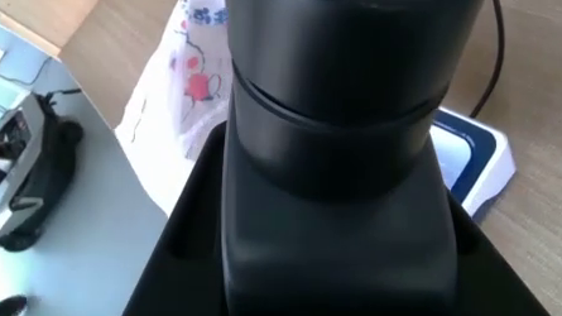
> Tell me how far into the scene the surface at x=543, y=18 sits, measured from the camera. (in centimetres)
34.7
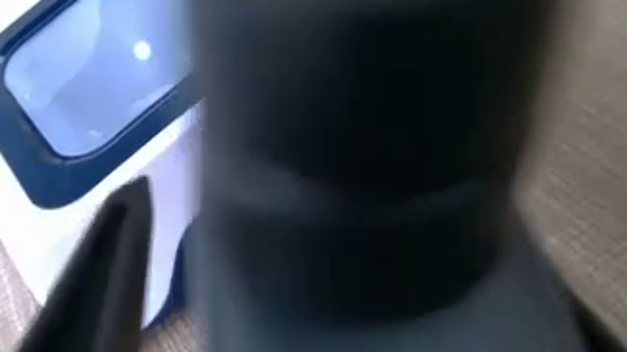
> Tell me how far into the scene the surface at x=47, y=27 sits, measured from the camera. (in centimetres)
18.4
